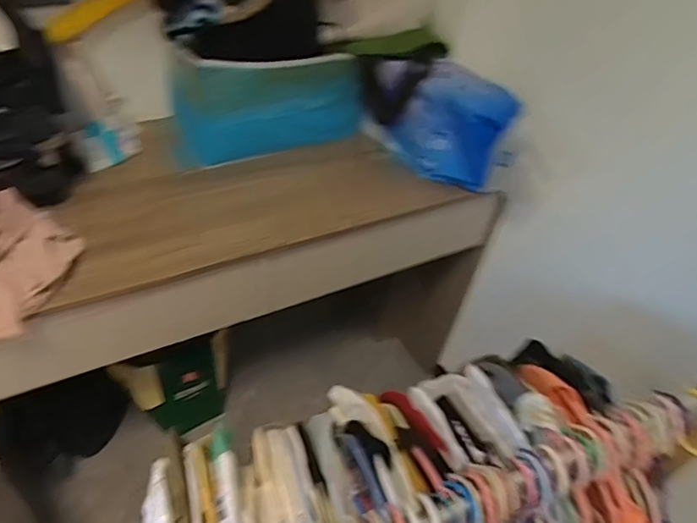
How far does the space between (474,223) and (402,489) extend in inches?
26.84

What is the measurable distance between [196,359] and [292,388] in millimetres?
287

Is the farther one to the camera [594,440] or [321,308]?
[321,308]

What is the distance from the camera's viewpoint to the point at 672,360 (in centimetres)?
84.8

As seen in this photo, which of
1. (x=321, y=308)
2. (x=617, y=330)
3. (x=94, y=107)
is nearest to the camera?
(x=617, y=330)

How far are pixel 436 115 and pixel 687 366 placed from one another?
60.4cm

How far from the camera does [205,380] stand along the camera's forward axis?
1353 mm

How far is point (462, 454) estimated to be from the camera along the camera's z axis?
674mm

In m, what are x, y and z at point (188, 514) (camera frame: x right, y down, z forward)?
(-0.180, 0.283, 0.577)

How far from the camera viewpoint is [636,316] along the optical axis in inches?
34.00

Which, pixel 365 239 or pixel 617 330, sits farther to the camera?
pixel 365 239

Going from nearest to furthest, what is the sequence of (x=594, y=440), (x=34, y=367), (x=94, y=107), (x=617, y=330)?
(x=594, y=440) < (x=34, y=367) < (x=617, y=330) < (x=94, y=107)

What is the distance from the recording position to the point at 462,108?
1027 millimetres

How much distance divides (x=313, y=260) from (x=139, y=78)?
60.4 centimetres

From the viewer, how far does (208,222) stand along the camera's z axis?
87.0 cm

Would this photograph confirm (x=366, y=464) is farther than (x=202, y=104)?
No

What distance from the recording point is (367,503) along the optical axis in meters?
0.611

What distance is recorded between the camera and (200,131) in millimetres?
1144

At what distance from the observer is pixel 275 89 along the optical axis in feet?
3.656

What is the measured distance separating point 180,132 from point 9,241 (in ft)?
1.552

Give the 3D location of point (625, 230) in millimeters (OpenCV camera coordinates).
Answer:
(396, -45, 788)

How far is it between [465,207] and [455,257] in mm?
264

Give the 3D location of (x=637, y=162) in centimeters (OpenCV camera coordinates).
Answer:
(37.8, -13.1, 72.3)
